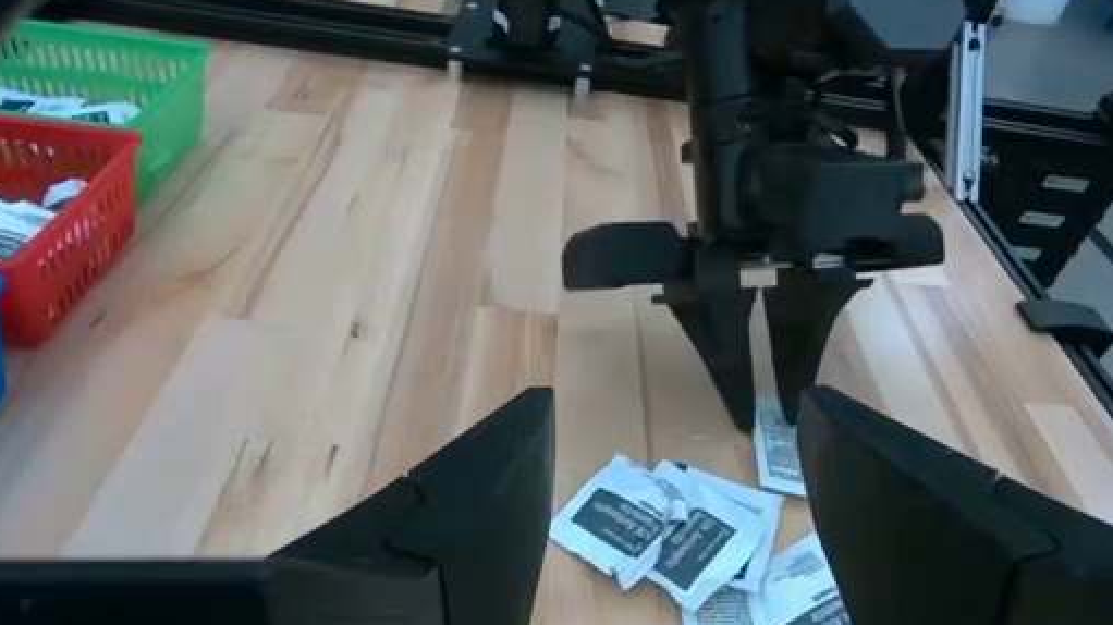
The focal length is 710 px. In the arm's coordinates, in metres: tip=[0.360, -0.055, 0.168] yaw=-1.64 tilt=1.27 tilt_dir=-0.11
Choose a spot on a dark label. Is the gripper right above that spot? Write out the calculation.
Dark label: pixel (608, 515)
Going straight down, the gripper lands: below the picture
Gap right in the picture: about 0.006 m
Gap up in the picture: about 0.107 m
Picture right, in the arm's axes = (cos(yaw), sin(yaw)) = (cos(-1.64), sin(-1.64)) = (-0.069, -0.998)
Picture up, in the arm's axes = (-sin(yaw), cos(yaw)) = (0.998, -0.069)
Move = gap right * picture right + gap up * picture up = 0.006 * (-0.069, -0.998) + 0.107 * (0.998, -0.069) = (0.106, -0.013) m
Target = tip + move = (0.360, -0.055) + (0.106, -0.013) = (0.466, -0.068) m
Length of the move = sqrt(0.106^2 + (-0.013)^2) = 0.107 m
Lined up (within 0.02 m)? 0.107 >= 0.02, so no
